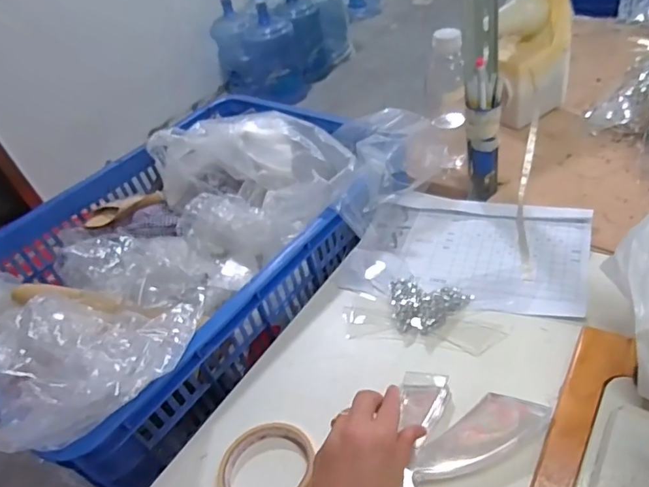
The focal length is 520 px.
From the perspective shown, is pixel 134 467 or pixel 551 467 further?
pixel 134 467

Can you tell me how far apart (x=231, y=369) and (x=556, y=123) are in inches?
26.36

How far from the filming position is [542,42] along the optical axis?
835 mm

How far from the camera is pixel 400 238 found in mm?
701

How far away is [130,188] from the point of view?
88.5 centimetres

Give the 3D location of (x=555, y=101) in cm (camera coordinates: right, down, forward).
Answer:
(40.5, -24.8, 88.7)

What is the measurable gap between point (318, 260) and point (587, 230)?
1.155 ft

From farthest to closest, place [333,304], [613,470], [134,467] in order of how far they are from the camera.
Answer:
[333,304]
[134,467]
[613,470]

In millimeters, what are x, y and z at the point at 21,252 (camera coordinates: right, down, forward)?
(-422, 17, 789)

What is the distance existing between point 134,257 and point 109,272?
0.108ft

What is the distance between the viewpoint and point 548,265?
60.7cm

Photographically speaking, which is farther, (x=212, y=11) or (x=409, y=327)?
(x=212, y=11)

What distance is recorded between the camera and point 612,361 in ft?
1.506

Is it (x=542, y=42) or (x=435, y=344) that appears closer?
(x=435, y=344)

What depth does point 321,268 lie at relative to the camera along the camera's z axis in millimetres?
706

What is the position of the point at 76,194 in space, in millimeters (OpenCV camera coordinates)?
(-365, -69, 833)

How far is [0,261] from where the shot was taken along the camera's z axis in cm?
77.1

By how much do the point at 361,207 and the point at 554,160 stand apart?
341mm

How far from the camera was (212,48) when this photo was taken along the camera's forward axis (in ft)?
8.858

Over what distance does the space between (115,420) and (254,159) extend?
0.449m

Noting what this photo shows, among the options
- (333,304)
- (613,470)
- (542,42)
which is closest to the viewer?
(613,470)

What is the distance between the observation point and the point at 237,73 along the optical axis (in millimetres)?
2791

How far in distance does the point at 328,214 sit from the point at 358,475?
36.2 cm
